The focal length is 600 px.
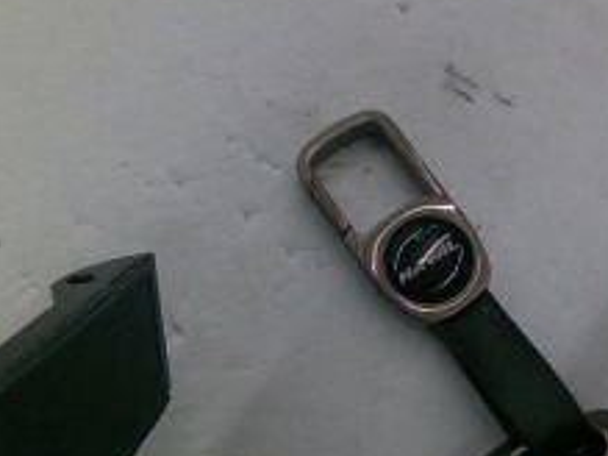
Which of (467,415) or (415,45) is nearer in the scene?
(467,415)

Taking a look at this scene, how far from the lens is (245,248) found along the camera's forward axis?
0.12 meters

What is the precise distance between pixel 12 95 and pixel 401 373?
0.10 meters

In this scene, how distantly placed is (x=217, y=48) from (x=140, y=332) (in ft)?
0.22

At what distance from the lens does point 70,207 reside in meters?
0.12

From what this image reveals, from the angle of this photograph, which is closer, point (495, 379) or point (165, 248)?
point (495, 379)

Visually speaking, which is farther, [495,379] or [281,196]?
[281,196]

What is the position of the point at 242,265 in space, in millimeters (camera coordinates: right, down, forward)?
(-11, 7, 116)

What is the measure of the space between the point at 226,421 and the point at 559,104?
0.09 metres

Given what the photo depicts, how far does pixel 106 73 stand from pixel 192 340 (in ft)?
0.19

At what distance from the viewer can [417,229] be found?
0.10 metres

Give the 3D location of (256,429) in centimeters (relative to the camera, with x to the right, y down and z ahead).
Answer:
(-0.8, 3.6, 10.8)

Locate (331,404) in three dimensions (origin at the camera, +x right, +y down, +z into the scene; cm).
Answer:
(0.5, 3.2, 10.7)

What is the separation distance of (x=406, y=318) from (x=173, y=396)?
44mm

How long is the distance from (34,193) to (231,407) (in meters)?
0.06

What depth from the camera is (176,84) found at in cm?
12.7

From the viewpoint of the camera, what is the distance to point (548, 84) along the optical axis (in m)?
0.12

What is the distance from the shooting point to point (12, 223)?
0.404 ft

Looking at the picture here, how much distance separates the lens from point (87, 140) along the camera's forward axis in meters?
0.13

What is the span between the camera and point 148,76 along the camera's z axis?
0.421 ft

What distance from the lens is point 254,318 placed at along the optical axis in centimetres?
11.3
